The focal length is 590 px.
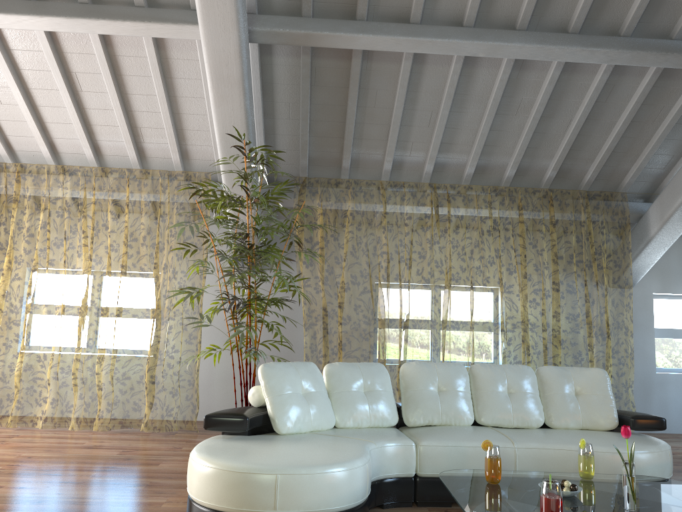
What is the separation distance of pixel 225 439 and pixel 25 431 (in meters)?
3.28

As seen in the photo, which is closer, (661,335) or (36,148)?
(36,148)

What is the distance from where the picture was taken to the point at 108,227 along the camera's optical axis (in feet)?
38.5

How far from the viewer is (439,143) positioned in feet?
18.8

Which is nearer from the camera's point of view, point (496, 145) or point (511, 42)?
point (511, 42)

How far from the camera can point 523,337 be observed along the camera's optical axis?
566 inches

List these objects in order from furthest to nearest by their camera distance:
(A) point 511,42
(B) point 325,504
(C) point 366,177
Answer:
(C) point 366,177 > (A) point 511,42 > (B) point 325,504

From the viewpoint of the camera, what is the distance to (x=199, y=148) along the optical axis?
233 inches

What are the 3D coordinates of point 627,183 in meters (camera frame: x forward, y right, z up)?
(6.20, 3.00, 0.77)

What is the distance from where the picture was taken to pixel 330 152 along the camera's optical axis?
594 cm

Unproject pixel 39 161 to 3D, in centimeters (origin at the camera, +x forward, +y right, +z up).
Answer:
(607, -310, 98)

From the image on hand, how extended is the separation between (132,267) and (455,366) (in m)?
10.8

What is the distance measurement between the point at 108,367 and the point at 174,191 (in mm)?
4052

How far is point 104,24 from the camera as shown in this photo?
4.47 m

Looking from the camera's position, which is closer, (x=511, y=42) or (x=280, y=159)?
(x=511, y=42)

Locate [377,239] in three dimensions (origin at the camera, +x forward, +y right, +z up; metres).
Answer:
(12.14, 0.76, 0.34)

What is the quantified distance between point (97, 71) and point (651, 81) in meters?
4.80

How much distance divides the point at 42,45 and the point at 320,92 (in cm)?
233

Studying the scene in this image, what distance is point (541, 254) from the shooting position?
37.5ft

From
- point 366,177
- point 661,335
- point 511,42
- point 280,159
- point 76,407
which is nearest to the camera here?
point 511,42

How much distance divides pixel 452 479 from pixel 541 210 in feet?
30.9

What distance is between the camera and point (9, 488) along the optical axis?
137 inches

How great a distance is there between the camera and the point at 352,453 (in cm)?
293
